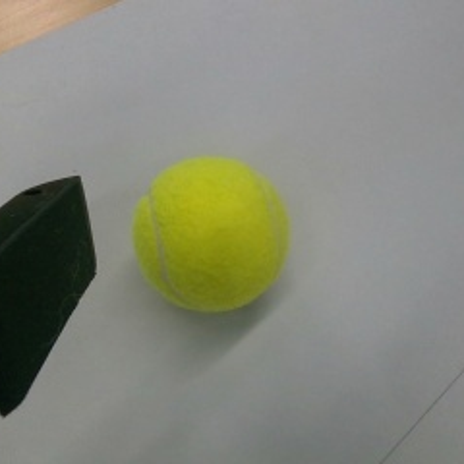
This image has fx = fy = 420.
Not the length, the width: how wide is the tennis ball at pixel (x=209, y=223)?
a. 2.4 inches b. 1.7 inches c. 1.2 inches d. 0.8 inches
Answer: a.
